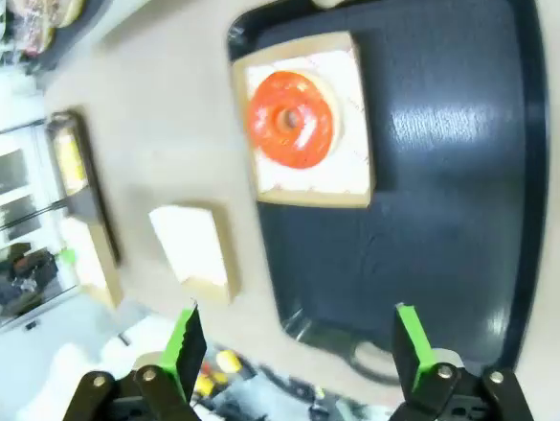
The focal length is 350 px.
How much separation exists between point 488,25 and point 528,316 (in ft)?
0.79

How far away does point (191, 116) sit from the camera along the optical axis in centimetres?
44.3

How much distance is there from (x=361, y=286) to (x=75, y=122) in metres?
0.66

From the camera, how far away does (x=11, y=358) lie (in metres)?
2.93

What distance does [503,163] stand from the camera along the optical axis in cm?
23.6

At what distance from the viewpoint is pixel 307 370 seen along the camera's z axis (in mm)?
475

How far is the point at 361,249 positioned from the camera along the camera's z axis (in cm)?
34.6

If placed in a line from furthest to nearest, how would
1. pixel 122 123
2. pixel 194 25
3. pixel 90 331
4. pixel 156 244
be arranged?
pixel 90 331
pixel 156 244
pixel 122 123
pixel 194 25

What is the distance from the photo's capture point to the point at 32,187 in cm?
333.4

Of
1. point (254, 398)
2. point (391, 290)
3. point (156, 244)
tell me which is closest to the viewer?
point (391, 290)

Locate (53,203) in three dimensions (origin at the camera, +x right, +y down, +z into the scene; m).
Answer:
(-2.704, -0.098, 3.537)

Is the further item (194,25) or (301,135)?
(194,25)

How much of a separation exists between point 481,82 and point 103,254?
51.6 centimetres

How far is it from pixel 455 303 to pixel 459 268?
0.04m

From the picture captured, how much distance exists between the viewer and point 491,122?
23.1cm

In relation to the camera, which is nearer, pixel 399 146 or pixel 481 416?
pixel 481 416

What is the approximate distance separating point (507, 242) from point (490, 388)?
22.0cm

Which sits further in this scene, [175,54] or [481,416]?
[175,54]

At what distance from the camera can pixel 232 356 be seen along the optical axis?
33.25 inches

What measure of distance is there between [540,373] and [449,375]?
0.30m

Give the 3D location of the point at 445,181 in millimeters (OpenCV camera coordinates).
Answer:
(139, -25, 270)

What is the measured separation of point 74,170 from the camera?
0.69 m

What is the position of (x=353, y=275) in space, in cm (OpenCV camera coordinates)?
(7.9, 6.9, 36.1)
